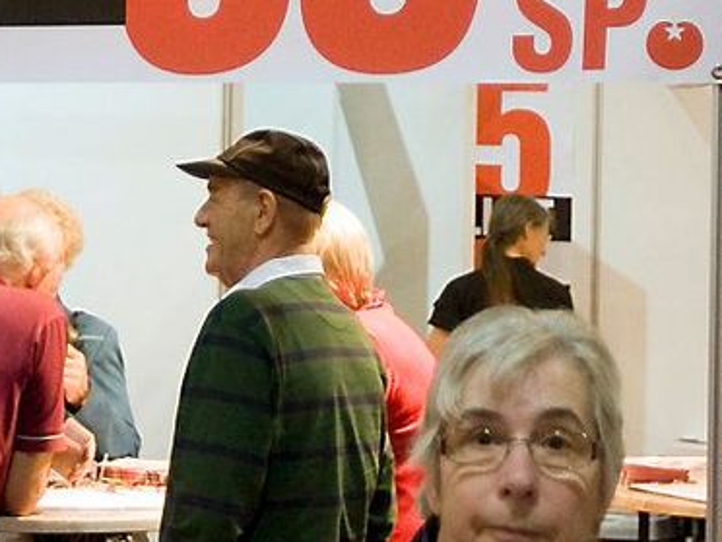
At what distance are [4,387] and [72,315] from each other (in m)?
2.23

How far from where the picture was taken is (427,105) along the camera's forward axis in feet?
23.0

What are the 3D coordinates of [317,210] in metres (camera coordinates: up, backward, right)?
(0.11, -3.47, -0.08)

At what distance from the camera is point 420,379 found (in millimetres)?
3793

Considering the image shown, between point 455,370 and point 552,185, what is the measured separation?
565 cm

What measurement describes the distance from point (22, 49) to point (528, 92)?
4.33 metres

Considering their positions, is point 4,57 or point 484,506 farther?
point 4,57

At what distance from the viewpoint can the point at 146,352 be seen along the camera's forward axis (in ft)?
22.8

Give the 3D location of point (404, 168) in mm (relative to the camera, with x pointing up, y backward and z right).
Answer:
(381, -7065, 160)

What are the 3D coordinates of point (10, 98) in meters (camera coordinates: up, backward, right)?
(0.64, -6.99, -1.29)

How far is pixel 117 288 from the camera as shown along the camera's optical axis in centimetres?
696

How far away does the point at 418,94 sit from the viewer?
6.97m

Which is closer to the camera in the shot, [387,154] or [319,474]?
[319,474]

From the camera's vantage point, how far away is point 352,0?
327 centimetres

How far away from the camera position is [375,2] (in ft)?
10.7

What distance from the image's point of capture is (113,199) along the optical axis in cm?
700

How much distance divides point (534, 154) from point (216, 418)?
15.1 ft

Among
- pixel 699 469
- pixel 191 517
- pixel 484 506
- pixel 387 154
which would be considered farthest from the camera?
pixel 387 154

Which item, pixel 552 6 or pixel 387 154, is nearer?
pixel 552 6

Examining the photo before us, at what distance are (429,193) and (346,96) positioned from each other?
0.47 metres

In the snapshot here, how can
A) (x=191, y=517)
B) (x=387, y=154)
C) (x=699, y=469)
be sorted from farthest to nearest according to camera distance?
(x=387, y=154), (x=699, y=469), (x=191, y=517)

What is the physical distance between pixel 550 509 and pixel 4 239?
82.0 inches

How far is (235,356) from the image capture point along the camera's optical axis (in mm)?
3162
